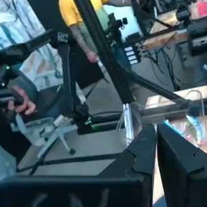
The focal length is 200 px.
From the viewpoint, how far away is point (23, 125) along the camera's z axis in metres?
2.237

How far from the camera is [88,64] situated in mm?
3700

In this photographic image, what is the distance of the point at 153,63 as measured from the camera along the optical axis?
70.13 inches

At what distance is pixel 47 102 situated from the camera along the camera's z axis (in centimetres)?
221.6

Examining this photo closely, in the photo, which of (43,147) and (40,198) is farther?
(43,147)

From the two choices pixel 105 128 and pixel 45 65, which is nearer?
pixel 105 128

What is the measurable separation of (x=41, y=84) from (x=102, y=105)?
2.799 ft

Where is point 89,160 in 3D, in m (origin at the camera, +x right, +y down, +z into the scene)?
(-0.132, 0.565, 2.073)

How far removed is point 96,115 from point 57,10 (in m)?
2.698

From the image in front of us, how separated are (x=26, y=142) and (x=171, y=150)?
2934mm

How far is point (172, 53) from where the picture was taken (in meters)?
2.417

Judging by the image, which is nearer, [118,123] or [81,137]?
[118,123]

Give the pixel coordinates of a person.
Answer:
(72, 12)

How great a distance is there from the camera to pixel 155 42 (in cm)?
158.1

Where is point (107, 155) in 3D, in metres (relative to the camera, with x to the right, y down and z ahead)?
(0.043, 0.502, 2.011)

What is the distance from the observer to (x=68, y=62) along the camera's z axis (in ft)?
2.572

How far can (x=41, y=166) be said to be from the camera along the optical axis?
2.398 m

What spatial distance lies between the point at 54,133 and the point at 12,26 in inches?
56.54
